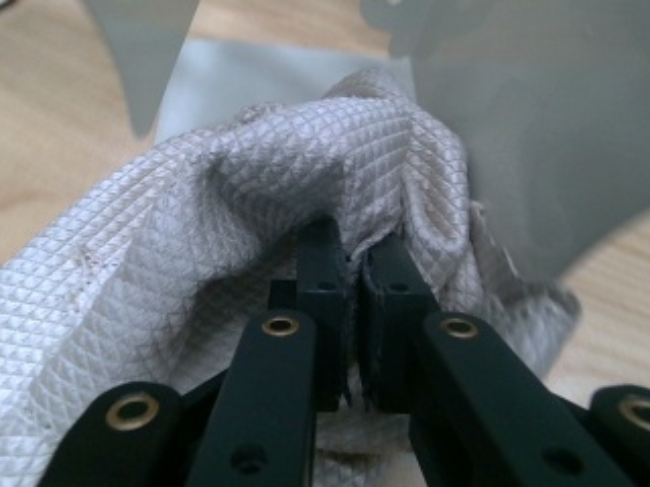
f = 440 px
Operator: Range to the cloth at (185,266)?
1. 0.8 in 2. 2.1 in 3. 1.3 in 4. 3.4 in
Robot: 4. 3.4 in
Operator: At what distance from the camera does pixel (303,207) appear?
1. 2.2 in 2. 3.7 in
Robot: 2. 3.7 in
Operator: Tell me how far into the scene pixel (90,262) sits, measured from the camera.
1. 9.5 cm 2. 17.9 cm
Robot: 1. 9.5 cm
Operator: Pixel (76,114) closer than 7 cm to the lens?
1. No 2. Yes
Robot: 1. No
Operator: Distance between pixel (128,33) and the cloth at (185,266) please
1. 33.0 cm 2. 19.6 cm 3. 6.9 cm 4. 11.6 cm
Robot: 4. 11.6 cm
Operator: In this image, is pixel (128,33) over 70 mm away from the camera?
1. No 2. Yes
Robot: 2. Yes
